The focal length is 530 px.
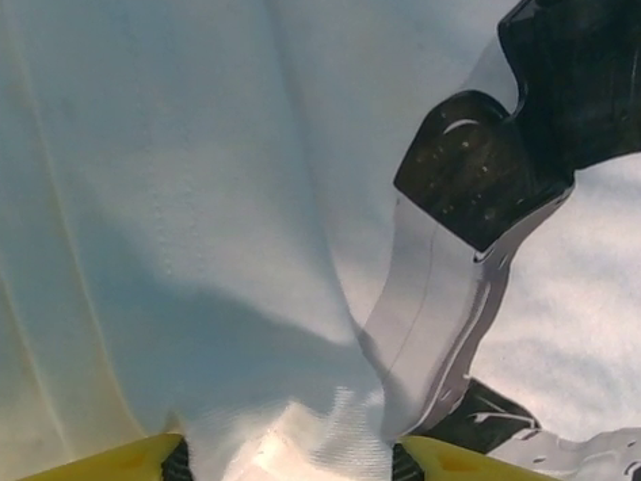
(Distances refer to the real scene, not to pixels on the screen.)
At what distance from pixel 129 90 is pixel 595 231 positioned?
0.399ft

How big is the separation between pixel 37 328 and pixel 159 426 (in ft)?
0.098

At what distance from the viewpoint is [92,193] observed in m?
0.090

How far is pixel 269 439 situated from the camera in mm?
110

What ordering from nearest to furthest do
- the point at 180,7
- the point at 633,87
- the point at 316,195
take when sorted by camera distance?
the point at 180,7
the point at 316,195
the point at 633,87

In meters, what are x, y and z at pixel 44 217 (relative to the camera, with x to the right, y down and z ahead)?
(-0.048, -0.004, 0.088)

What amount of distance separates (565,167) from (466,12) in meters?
0.046

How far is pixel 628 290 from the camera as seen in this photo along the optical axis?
0.525 feet

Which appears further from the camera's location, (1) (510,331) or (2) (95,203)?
(1) (510,331)

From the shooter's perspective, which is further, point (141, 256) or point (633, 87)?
point (633, 87)

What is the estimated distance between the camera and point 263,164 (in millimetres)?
101

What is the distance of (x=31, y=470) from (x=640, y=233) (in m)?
0.165

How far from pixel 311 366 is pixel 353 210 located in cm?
3.4

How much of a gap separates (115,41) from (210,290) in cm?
4.7

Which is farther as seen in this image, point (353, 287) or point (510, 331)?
point (510, 331)

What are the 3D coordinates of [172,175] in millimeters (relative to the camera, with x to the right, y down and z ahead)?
(-27, -12, 95)

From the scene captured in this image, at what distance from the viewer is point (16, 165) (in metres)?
0.084

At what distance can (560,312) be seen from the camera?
0.151 meters

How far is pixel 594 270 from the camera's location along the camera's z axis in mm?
150

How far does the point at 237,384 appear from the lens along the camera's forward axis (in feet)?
0.338

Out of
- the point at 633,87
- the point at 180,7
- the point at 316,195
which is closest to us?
the point at 180,7

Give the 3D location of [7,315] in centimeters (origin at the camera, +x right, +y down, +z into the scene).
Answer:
(-5.7, 1.4, 9.1)

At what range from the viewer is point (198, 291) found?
0.330 feet
